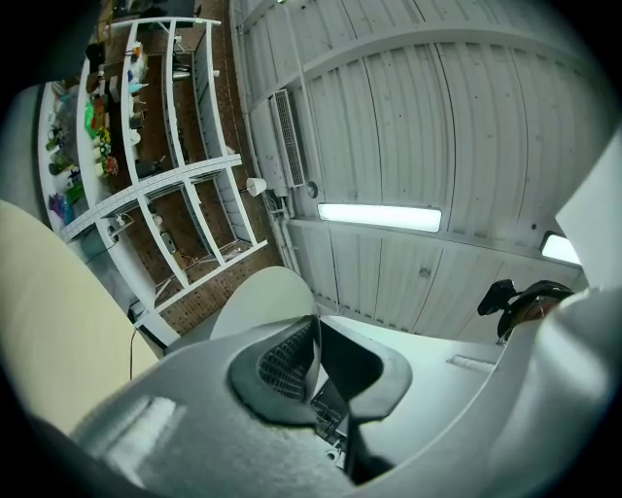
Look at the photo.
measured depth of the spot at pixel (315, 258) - 2.6 metres
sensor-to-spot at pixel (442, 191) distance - 1.0 metres
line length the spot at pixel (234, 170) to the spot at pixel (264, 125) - 0.7 metres
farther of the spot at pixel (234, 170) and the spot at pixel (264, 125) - the spot at pixel (234, 170)
